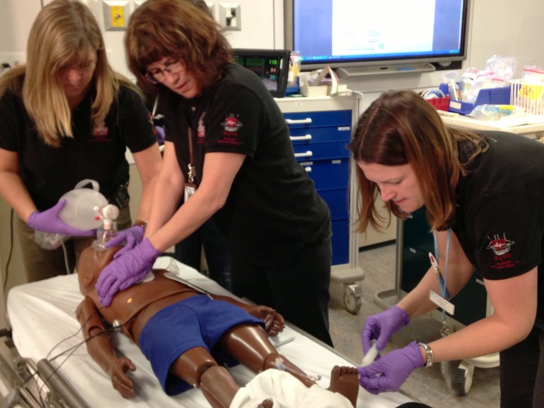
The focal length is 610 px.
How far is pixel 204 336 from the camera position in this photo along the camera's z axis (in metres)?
1.41

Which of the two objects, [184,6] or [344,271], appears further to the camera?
[344,271]

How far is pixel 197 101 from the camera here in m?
1.56

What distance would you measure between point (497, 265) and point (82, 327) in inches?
40.8

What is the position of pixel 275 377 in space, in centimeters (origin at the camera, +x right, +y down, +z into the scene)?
(1, 32, 115)

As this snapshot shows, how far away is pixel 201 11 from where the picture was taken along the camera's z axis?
1507 mm

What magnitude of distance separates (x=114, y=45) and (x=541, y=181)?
92.2 inches

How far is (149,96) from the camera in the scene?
2.31 metres

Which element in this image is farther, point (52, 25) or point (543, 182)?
point (52, 25)

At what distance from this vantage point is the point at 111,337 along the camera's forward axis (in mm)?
1624

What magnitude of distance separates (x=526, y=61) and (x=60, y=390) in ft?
12.9

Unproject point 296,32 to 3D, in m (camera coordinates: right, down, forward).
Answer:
(0.14, -0.95, 3.36)

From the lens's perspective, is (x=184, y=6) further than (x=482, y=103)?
No

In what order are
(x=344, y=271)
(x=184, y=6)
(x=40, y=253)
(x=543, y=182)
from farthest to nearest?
(x=344, y=271), (x=40, y=253), (x=184, y=6), (x=543, y=182)

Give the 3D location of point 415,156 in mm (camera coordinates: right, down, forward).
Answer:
(245, -81, 1034)

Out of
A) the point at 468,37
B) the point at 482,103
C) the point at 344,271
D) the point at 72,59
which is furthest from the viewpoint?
the point at 468,37

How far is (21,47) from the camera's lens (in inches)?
107

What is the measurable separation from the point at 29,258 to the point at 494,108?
71.4 inches

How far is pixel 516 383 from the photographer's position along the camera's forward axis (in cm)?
139

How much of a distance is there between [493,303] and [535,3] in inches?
147

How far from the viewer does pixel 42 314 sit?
1743 millimetres

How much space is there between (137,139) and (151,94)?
0.67 ft

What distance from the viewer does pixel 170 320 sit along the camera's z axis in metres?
1.42
